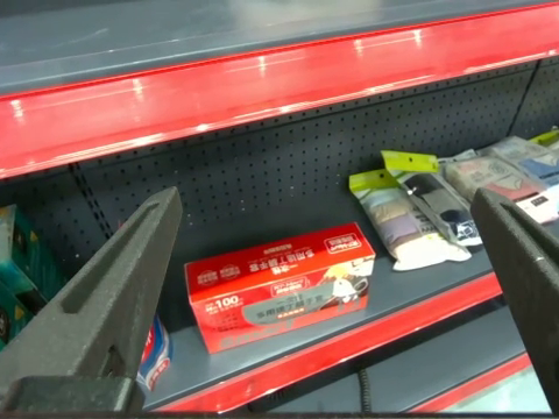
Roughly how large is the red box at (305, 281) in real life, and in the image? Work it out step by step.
True size ≈ 23.4 cm
Opposite edges: (194, 309), (371, 265)
Apparent size = √((371 − 194)² + (309 − 265)²) = 182 px
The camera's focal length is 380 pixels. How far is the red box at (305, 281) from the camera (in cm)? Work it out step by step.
Depth = focal length × true size ÷ apparent size = 380 × 23.4 ÷ 182 = 48.9 cm
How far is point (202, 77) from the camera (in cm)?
22.2
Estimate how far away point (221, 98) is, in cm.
23.1
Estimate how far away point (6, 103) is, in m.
0.194
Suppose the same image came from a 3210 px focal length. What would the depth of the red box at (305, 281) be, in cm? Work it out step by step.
Depth = focal length × true size ÷ apparent size = 3210 × 23.4 ÷ 182 = 412.7 cm
